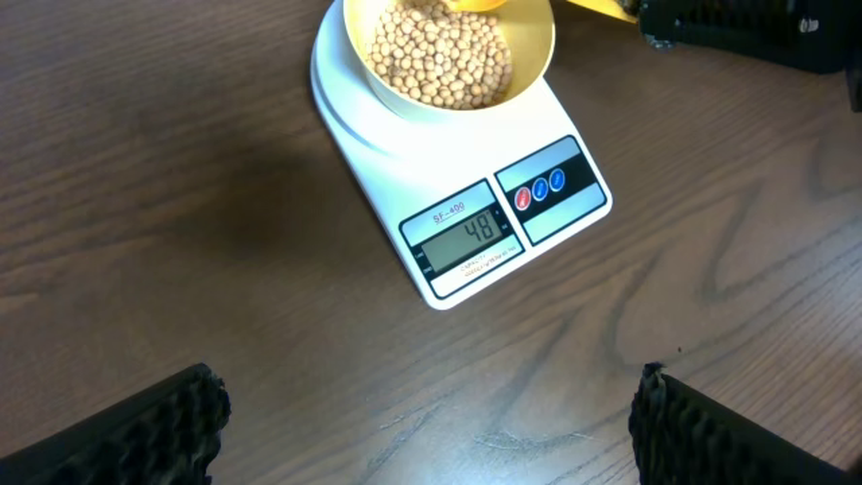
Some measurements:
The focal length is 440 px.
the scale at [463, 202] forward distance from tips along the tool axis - 7.7 inches
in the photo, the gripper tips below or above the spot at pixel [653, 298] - below
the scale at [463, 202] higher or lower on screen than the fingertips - higher
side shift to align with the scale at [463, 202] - right: 0.8 inches
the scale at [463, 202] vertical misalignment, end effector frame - down: 1.1 inches
